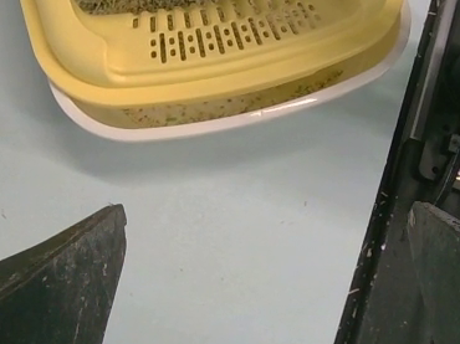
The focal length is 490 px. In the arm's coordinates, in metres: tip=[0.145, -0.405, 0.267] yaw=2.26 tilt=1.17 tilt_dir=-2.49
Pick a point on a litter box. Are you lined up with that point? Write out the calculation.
Litter box: at (256, 56)
Where the gripper would land if it went straight down: (249, 260)
Error right in the image ≈ 0.003 m
Error up in the image ≈ 0.127 m
Image right, in the arm's axes = (cos(yaw), sin(yaw)) = (cos(2.26), sin(2.26)) = (-0.636, 0.772)
Image up, in the arm's axes = (-sin(yaw), cos(yaw)) = (-0.772, -0.636)
Move = error right · image right + error up · image up = 0.003 · (-0.636, 0.772) + 0.127 · (-0.772, -0.636) = (-0.100, -0.078) m
Target = tip + move = (0.145, -0.405) + (-0.100, -0.078) = (0.045, -0.483) m
Length of the move = √((-0.100)² + (-0.078)²) = 0.127 m
Lined up (within 0.02 m)? 0.127 ≥ 0.02, so no
